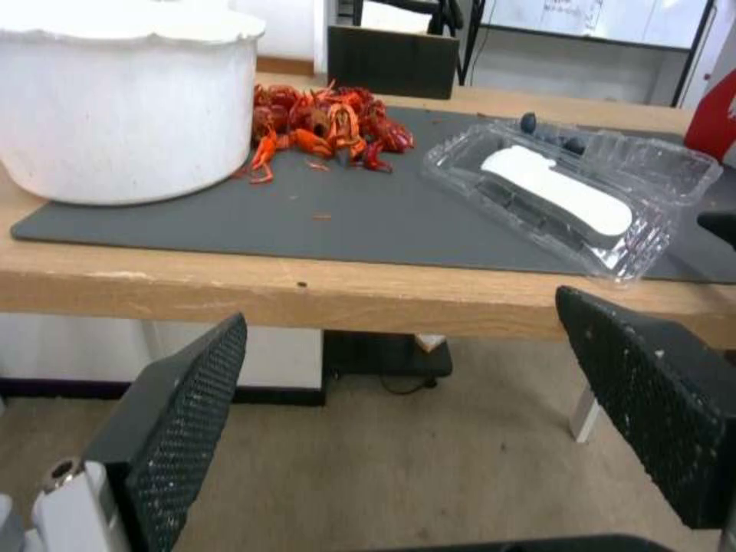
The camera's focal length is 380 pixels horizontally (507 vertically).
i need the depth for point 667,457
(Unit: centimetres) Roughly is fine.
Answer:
Point 667,457 sits about 8 cm away.
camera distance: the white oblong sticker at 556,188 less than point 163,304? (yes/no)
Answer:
No
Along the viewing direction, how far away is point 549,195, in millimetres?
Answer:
About 303 mm.
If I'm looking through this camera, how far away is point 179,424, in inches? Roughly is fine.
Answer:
Point 179,424 sits about 3 in away.
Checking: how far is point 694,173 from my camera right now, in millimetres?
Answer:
349 mm, roughly.
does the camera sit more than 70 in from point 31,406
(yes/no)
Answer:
No
